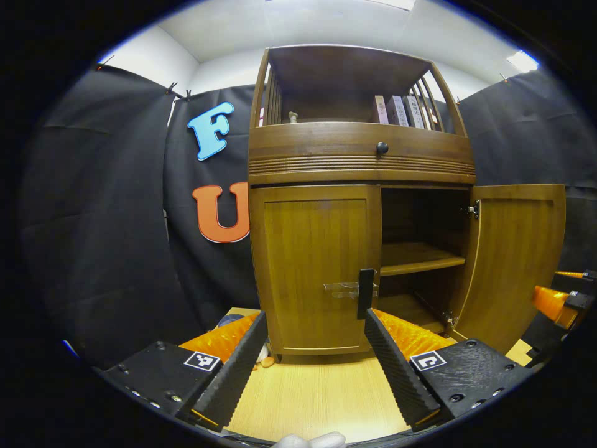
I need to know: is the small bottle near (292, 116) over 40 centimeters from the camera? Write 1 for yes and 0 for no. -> 1
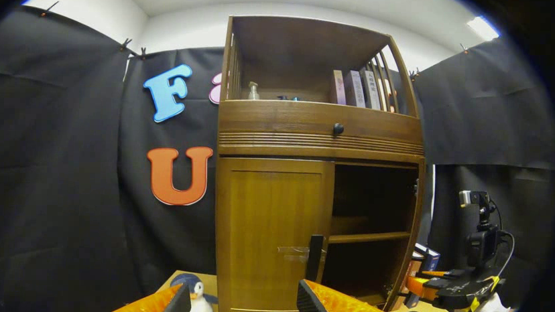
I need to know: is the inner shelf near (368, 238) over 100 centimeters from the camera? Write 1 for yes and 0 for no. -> 0
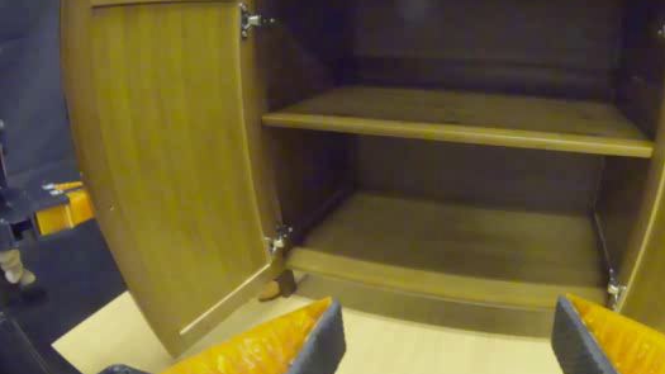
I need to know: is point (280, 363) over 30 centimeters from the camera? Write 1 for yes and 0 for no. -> 0
